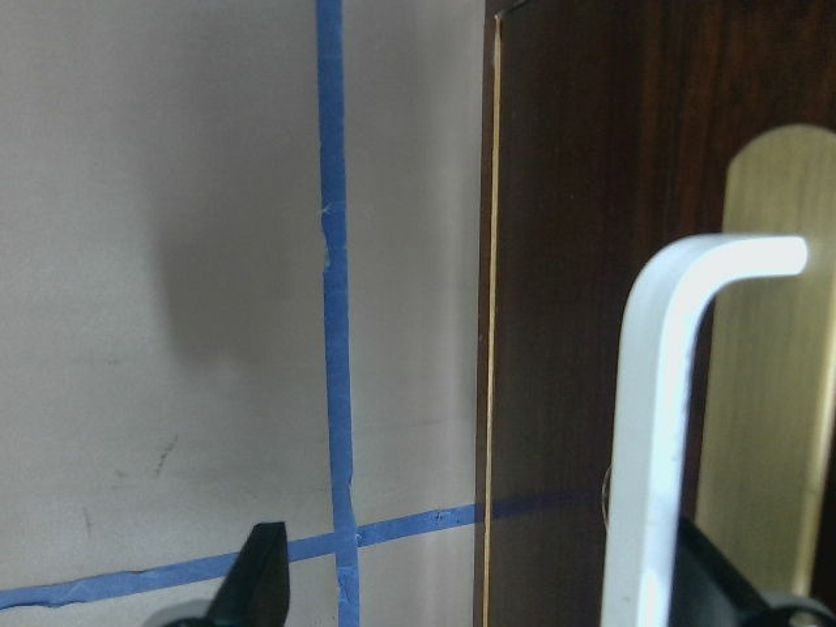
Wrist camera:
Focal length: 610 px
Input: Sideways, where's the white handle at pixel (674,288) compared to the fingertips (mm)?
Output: Right 34 millimetres.
